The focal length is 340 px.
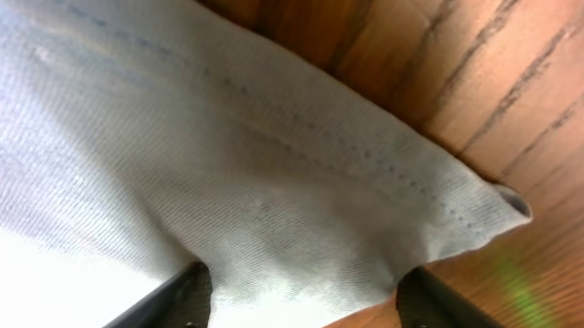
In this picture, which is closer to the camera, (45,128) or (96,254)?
(45,128)

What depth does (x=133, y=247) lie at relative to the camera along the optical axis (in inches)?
3.61

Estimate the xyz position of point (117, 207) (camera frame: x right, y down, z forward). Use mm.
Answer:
(-41, 10, 81)

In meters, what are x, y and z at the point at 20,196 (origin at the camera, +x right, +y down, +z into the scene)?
(-0.062, 0.007, 0.079)

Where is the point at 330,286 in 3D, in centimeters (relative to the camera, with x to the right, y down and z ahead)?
(1.1, 3.5, 9.8)

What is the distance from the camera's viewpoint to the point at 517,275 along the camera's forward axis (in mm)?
96

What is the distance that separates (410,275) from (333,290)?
0.025 meters

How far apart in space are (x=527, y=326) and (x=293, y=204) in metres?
0.103

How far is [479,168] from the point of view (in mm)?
69

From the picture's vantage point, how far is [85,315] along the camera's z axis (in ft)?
0.401

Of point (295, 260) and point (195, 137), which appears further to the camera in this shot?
point (295, 260)

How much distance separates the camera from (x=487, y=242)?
0.275ft

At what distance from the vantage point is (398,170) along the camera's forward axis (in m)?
0.069

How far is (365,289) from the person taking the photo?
0.099 metres

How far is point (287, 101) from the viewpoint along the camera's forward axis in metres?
0.060

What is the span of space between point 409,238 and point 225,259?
0.049 meters

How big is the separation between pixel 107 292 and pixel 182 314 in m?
0.049

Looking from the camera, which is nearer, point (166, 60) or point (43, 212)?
point (166, 60)

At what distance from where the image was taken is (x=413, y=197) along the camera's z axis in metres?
0.074

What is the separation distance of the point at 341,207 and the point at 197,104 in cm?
3.8

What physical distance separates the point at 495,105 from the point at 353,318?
0.282 ft
